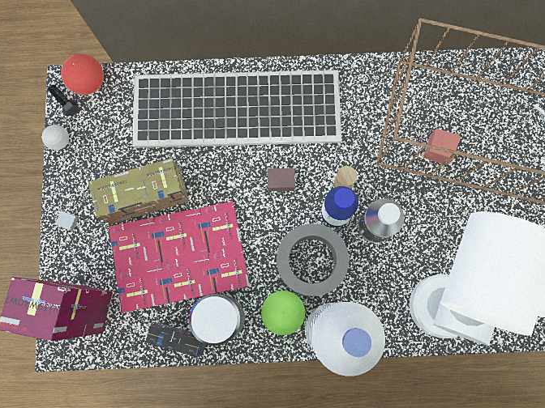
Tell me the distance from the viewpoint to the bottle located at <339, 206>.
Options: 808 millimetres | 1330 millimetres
808 millimetres

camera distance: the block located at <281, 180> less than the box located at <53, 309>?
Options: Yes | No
No

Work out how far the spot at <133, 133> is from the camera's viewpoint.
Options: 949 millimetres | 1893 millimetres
949 millimetres

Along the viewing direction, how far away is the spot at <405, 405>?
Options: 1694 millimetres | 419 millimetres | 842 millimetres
1694 millimetres

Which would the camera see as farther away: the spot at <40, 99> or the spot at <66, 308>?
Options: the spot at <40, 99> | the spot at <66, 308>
the spot at <40, 99>

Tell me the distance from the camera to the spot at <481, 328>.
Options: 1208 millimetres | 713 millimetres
713 millimetres

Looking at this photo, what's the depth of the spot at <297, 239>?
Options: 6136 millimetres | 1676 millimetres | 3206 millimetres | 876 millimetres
876 millimetres

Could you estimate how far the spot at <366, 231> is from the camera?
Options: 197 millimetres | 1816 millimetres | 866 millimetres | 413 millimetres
866 millimetres

